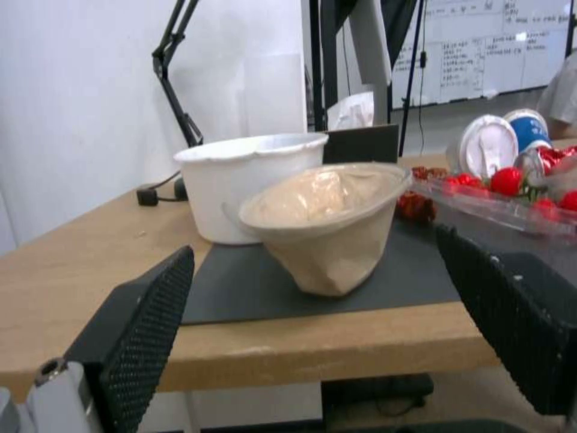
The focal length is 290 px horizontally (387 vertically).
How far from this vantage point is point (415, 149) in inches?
110.93

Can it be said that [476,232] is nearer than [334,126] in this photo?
Yes

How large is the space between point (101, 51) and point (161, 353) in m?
0.897

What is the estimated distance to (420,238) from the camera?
0.332 metres

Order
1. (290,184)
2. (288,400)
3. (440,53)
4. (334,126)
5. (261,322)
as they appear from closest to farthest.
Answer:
1. (261,322)
2. (290,184)
3. (334,126)
4. (288,400)
5. (440,53)

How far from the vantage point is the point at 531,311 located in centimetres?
7.1

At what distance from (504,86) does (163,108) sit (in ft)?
9.134

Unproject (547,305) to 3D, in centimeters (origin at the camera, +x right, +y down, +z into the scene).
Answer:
(6.1, 1.5, 6.9)

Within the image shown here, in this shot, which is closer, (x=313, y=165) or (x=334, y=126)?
(x=313, y=165)

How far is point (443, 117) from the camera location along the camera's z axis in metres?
2.752

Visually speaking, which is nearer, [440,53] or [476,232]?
[476,232]

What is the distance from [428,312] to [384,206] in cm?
6.9

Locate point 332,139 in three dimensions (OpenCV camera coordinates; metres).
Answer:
(0.099, -0.143, 0.695)

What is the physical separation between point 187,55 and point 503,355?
2.733ft

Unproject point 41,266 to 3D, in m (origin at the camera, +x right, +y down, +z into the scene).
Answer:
(-0.328, 0.045, 0.382)

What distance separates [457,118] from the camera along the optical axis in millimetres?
2752

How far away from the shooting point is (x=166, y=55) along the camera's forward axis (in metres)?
0.675

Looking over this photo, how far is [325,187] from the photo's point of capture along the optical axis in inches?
13.55

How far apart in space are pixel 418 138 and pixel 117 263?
2.892 m

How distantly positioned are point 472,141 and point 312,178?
0.945 feet

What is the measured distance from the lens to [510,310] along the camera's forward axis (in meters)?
0.078

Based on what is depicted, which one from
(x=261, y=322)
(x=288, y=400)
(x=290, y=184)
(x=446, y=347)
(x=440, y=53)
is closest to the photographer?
(x=446, y=347)

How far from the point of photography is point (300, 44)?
0.755m
